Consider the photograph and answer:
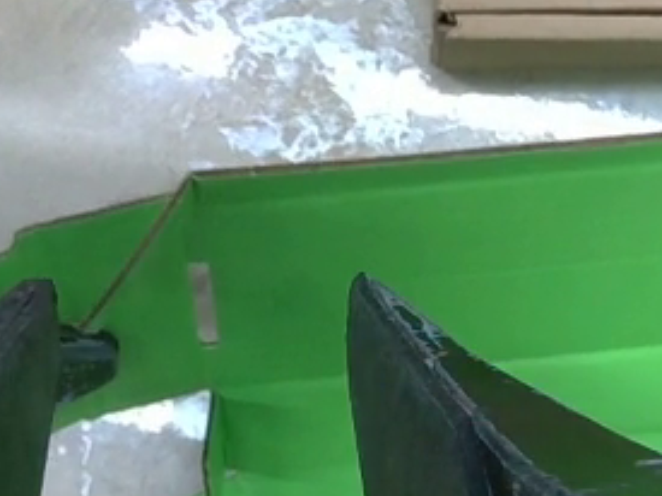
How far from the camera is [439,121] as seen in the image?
0.842 feet

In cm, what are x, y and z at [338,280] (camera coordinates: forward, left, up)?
(18.8, -0.1, -0.6)

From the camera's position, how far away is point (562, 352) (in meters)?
0.23

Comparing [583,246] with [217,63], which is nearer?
[583,246]

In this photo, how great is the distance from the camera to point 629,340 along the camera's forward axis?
23.0 cm

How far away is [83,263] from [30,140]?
11.7 centimetres

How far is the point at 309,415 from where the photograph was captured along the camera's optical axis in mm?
237

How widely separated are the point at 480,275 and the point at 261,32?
10.6cm

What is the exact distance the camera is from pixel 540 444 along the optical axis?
87mm

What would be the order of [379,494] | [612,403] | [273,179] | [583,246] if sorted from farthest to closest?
1. [612,403]
2. [583,246]
3. [273,179]
4. [379,494]

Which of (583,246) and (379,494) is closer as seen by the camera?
(379,494)

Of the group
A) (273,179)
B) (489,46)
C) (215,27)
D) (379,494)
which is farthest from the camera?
(215,27)

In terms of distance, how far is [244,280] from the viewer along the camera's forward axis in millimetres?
184

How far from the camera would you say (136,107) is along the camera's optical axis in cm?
26.4

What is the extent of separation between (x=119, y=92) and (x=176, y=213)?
0.384ft

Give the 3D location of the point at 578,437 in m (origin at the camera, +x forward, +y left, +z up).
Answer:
(0.089, -0.022, -0.017)

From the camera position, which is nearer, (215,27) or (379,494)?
(379,494)

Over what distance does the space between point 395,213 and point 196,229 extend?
0.04 m

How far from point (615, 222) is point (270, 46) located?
116 mm

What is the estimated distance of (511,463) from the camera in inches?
3.15

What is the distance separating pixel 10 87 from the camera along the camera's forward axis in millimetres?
267

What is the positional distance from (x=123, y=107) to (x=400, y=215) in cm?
12.4

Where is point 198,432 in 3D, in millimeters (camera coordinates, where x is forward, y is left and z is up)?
(266, 37, -51)
